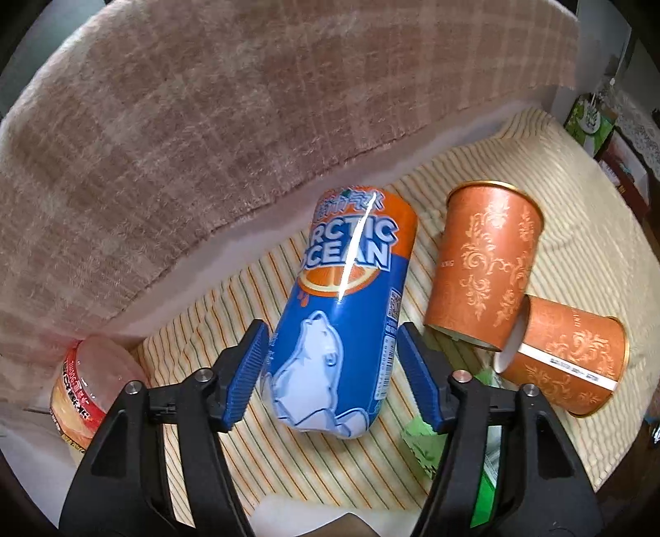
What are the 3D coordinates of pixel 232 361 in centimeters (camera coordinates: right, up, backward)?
(-3.6, -3.5, -8.2)

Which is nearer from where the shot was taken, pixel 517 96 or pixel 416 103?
pixel 416 103

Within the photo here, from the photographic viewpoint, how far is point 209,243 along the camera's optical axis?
0.138 metres

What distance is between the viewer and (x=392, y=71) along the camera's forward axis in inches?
4.00

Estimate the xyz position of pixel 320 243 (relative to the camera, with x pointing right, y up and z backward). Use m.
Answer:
(-0.005, 0.010, -0.128)

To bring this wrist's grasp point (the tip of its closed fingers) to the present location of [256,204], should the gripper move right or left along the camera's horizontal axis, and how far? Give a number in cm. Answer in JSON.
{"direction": "left", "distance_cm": 4.0}

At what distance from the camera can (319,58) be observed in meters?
0.081

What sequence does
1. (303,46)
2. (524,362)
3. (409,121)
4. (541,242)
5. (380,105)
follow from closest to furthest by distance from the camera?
(303,46), (524,362), (380,105), (409,121), (541,242)

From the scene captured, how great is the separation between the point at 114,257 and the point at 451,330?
175 mm

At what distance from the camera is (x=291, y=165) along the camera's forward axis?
4.94 inches

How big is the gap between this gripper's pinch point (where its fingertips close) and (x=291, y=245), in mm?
81

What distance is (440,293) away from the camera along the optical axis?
12.1cm

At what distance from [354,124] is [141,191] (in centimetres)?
11.0

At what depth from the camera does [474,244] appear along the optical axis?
11.4 centimetres

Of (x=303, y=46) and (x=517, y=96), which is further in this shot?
(x=517, y=96)

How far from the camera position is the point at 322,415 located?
91 millimetres

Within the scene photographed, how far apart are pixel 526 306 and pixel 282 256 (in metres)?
0.166

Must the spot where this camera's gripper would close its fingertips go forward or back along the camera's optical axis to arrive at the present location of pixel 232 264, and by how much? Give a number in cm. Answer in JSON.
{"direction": "forward", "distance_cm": 4.0}

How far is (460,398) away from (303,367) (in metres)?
0.063

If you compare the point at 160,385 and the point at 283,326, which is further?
the point at 160,385

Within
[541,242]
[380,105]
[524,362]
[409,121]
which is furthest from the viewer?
[541,242]

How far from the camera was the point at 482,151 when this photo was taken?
201 mm

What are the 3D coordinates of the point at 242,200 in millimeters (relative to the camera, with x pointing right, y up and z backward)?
(-46, 33, -126)

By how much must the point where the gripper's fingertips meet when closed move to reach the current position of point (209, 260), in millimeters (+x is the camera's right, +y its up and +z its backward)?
(-78, 36, -20)

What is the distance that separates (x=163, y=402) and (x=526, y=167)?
0.318 m

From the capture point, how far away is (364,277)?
4.54 inches

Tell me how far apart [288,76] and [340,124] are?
0.042m
